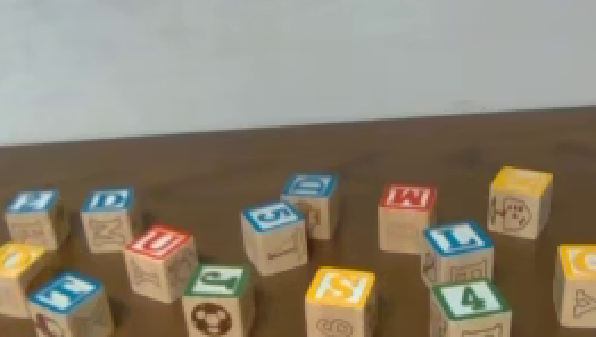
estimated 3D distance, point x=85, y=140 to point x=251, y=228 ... 270mm
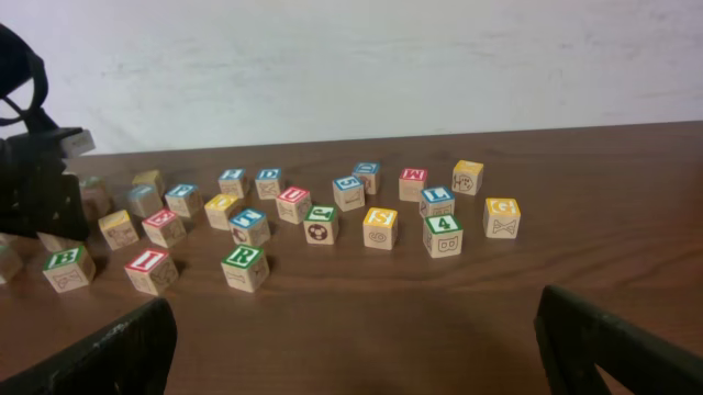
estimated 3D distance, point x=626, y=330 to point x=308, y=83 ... 561mm
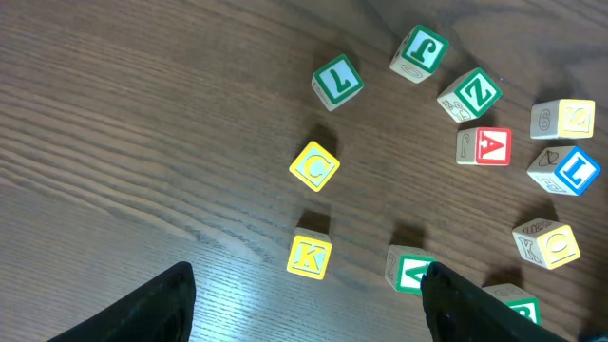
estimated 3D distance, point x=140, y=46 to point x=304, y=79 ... 145mm
